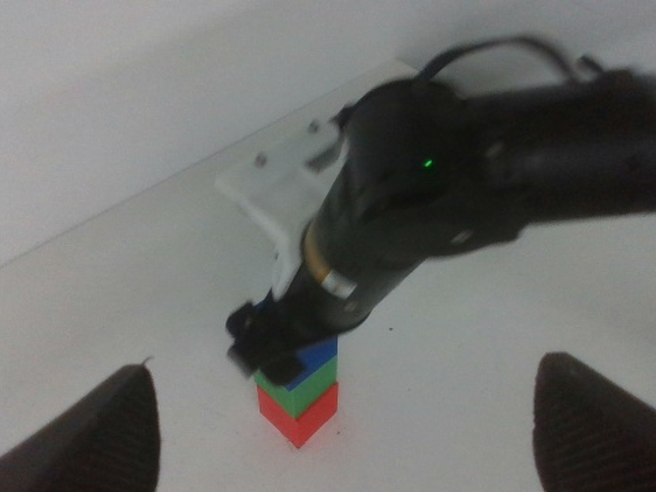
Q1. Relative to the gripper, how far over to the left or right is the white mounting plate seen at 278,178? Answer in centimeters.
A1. 3.0 cm to the left

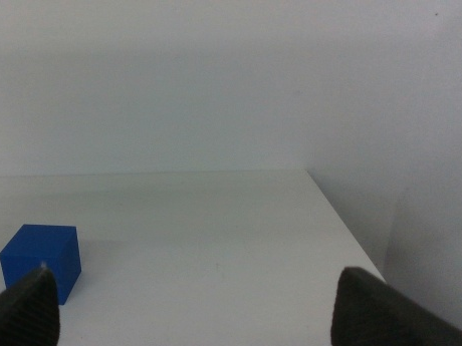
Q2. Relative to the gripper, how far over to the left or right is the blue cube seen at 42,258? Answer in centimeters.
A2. 11.5 cm to the left

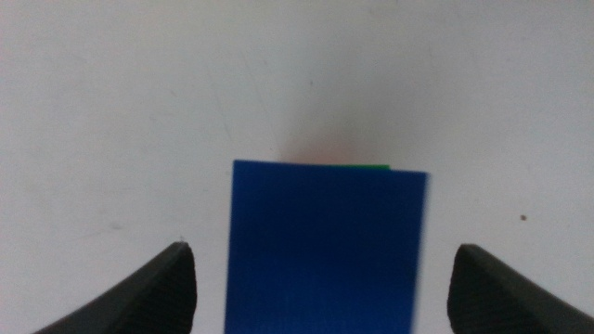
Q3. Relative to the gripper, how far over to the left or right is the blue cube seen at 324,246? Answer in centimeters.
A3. 0.3 cm to the right

